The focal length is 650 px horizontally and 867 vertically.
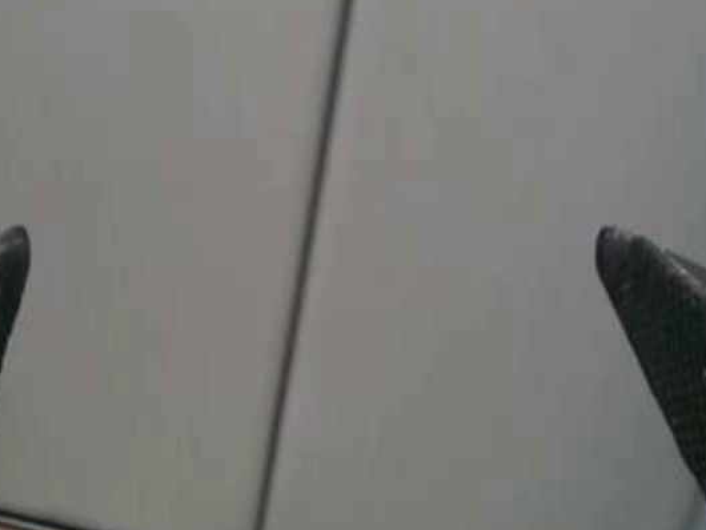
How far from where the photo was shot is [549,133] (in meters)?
0.57

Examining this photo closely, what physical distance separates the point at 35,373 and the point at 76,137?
0.18 m

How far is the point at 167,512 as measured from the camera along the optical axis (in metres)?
0.63

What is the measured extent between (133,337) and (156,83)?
178 mm

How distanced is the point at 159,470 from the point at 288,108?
0.964 ft

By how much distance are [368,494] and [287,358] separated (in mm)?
140

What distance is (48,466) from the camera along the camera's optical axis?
0.60 metres

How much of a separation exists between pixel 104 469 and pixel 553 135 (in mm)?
470

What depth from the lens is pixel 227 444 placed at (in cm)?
61.7

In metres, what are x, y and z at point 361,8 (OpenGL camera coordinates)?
(0.006, 0.154, -0.520)

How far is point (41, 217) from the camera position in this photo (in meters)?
0.53

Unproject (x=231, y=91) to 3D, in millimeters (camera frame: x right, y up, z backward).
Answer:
(-101, 107, -523)

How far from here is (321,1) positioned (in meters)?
0.51

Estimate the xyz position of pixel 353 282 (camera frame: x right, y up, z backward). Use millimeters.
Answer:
(-2, -12, -586)

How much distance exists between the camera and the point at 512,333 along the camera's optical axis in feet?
2.04

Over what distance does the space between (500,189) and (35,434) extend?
0.46 m

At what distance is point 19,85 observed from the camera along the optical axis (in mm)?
496

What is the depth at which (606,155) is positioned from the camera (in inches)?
22.94
